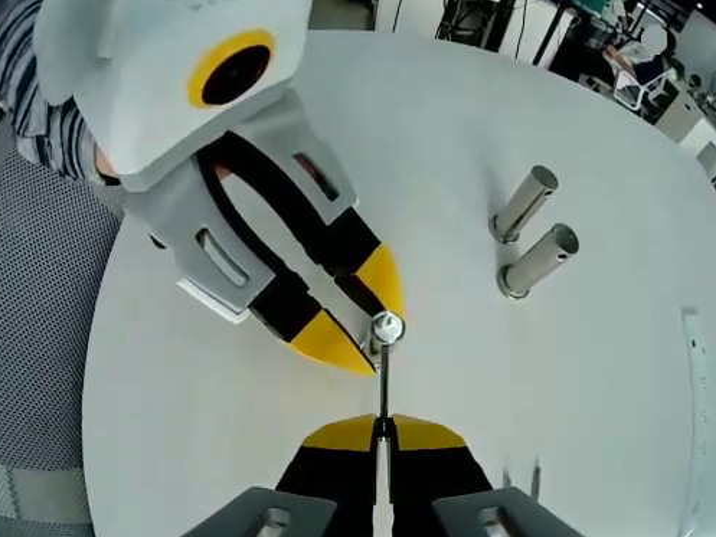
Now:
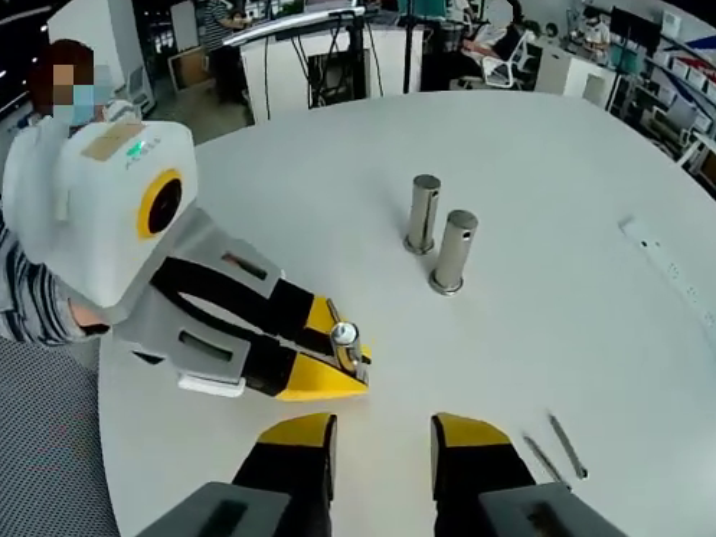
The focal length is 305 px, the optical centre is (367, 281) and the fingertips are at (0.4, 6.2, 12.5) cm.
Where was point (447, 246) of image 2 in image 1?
[535, 254]
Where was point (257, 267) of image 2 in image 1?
[330, 182]
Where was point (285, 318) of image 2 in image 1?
[338, 255]
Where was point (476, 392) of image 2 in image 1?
[487, 411]
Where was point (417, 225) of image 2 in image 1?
[511, 211]
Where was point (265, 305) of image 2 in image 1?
[321, 231]
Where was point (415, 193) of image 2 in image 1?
[527, 182]
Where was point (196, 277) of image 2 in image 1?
[256, 167]
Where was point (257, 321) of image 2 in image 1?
[305, 245]
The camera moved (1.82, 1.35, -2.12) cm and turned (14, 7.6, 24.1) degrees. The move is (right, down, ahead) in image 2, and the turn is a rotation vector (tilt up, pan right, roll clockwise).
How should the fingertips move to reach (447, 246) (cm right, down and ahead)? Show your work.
Same point in image 1: (535, 254)
Lens distortion: too large to triangulate
Estimated depth ≈ 19.3 cm
Right of the camera ≈ 5.2 cm
Down from the camera ≈ -2.3 cm
From the fingertips = (right, down, depth) − fingertips = (5.2, -2.3, 19.3) − (0.4, 6.2, 12.5) = (4.8, -8.5, 6.8) cm
Between the fingers? no
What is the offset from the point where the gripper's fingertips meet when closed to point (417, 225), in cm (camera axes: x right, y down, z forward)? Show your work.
Same point in image 1: (511, 211)
Lens distortion: too large to triangulate
Estimated depth ≈ 22.8 cm
Right of the camera = (x − centre x) × depth / focal length = (417 − 367) × 22.8 / 305 = 3.7 cm
Down from the camera = (y − centre y) × depth / focal length = (225 − 281) × 22.8 / 305 = -4.2 cm
From the fingertips = (right, down, depth) − fingertips = (3.7, -4.2, 22.8) − (0.4, 6.2, 12.5) = (3.3, -10.4, 10.3) cm
Between the fingers? no
